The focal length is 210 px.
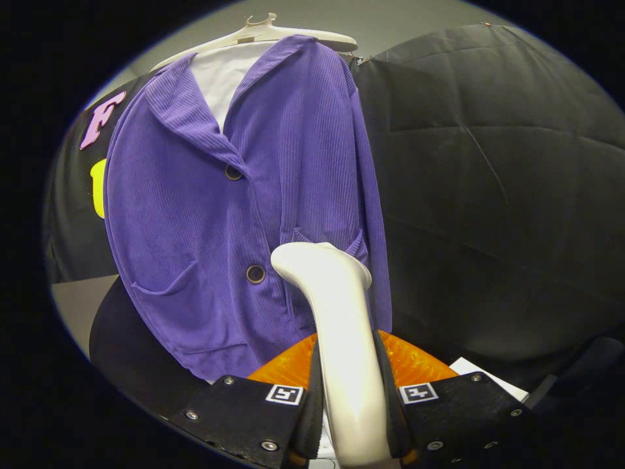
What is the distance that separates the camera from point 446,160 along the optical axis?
487 mm

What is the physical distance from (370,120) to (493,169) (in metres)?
0.610

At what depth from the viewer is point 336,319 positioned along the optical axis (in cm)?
11.7

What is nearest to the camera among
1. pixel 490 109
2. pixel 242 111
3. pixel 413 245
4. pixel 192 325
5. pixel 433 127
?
pixel 242 111

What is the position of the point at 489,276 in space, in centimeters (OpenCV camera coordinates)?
(45.7, 12.5, 40.8)

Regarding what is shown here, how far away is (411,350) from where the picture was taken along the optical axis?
0.095 m

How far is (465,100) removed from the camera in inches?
14.35

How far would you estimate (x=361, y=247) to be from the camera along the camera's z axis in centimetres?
24.6

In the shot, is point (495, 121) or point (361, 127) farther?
point (495, 121)

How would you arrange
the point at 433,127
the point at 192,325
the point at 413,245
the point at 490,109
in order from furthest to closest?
1. the point at 413,245
2. the point at 433,127
3. the point at 490,109
4. the point at 192,325

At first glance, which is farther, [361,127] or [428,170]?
[428,170]

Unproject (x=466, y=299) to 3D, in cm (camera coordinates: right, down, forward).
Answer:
(44.4, 21.9, 47.9)

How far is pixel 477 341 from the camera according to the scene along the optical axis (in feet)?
1.430

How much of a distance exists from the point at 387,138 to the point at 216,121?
0.707m

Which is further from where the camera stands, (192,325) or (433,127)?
(433,127)

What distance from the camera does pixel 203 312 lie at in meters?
0.233

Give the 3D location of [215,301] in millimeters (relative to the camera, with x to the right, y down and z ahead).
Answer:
(-125, 93, 235)

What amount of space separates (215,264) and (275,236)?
8.0 cm

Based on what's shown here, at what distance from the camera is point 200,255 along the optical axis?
221 millimetres

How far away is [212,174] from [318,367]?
0.212 metres

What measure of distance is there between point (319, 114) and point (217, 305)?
28.8cm

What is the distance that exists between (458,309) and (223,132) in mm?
741

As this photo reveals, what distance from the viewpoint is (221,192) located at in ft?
0.673
